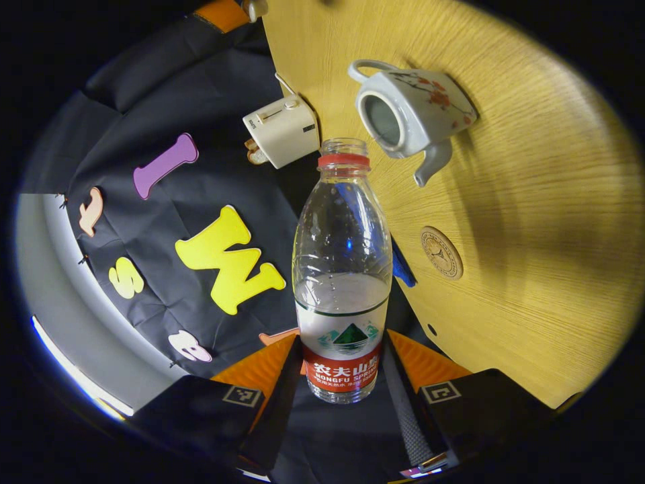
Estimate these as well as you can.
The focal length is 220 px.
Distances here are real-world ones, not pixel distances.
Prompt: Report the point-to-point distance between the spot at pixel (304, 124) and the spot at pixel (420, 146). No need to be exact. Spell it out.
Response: Three hundred seventy-four millimetres.

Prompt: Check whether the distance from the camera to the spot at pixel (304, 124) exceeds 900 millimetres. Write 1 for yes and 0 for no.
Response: 0

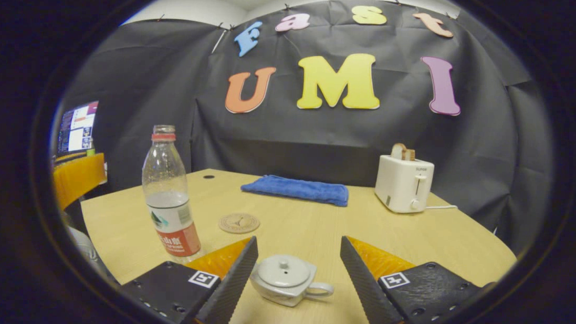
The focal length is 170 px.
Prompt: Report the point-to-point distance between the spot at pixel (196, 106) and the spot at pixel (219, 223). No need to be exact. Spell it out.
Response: Nine hundred eighty-two millimetres.

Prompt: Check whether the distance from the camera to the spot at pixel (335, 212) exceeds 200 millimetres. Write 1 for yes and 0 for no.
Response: 1

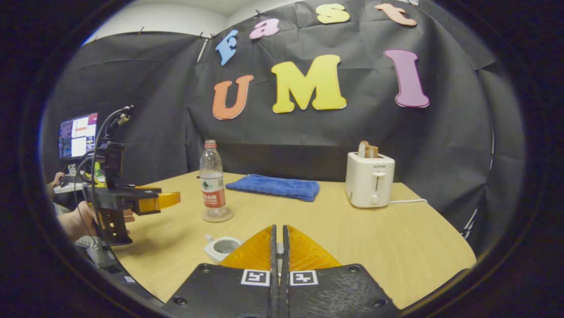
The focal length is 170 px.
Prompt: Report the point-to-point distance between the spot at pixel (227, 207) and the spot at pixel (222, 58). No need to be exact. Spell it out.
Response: One thousand one hundred sixty-seven millimetres.

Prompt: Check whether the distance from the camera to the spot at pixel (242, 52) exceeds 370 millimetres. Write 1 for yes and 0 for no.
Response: 1

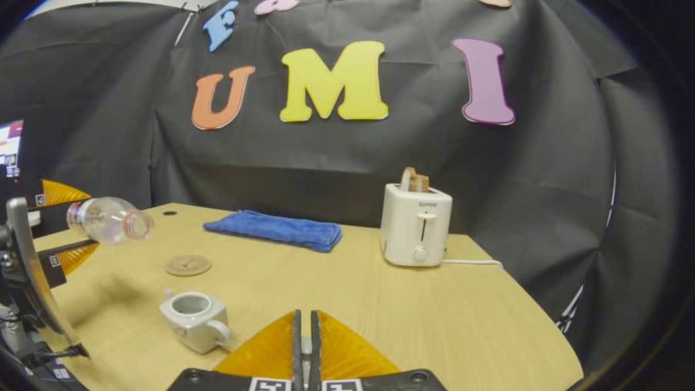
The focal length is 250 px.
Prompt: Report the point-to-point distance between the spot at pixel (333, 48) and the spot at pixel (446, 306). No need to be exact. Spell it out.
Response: Eight hundred forty-eight millimetres.

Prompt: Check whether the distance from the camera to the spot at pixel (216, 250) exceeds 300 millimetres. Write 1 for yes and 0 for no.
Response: 1

